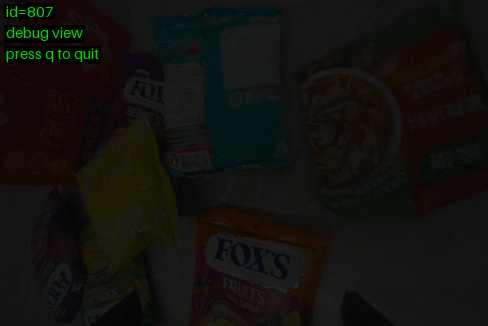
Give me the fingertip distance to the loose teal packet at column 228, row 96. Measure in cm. 16.4 centimetres
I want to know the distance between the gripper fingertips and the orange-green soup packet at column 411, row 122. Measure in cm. 17.3 centimetres
